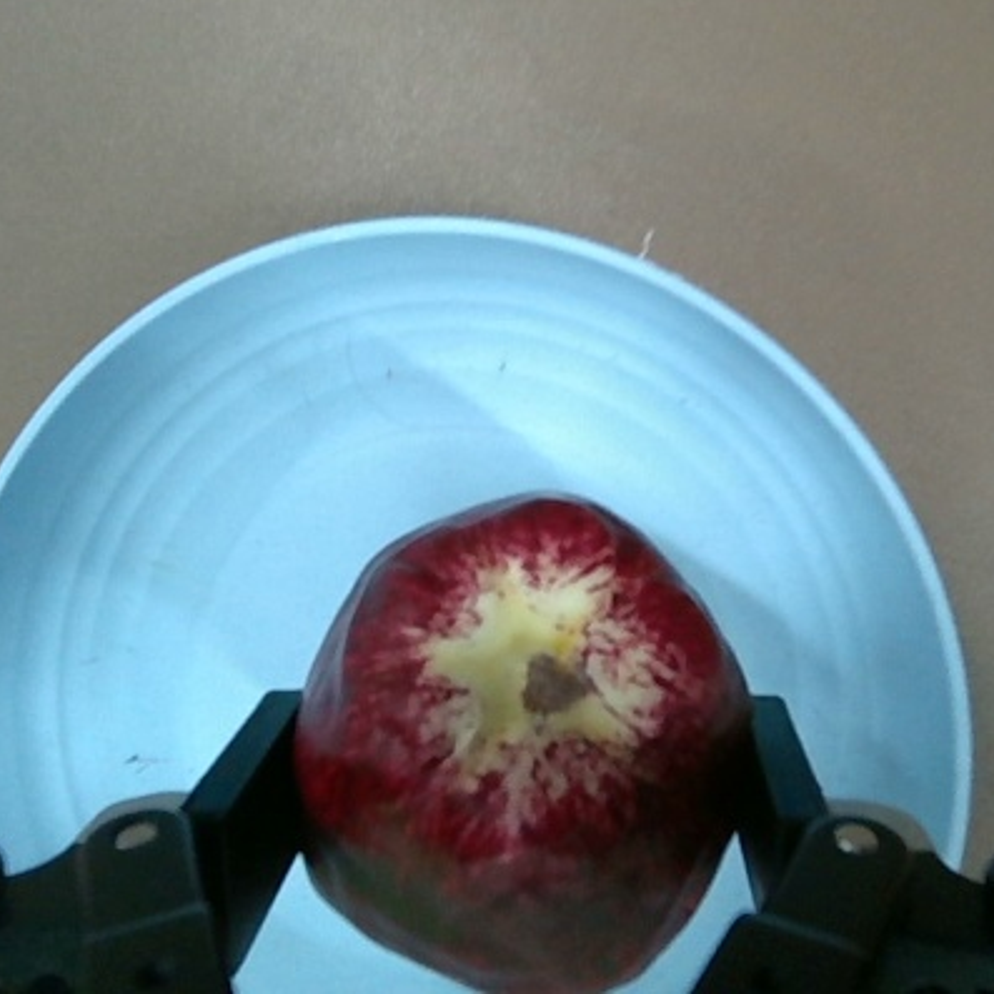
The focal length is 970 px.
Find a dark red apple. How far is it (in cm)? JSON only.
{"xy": [522, 719], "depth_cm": 11.4}
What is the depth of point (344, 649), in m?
0.126
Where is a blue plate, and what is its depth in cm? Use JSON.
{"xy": [351, 381], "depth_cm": 19.9}
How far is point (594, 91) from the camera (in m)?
0.203
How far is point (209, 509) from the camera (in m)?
0.202
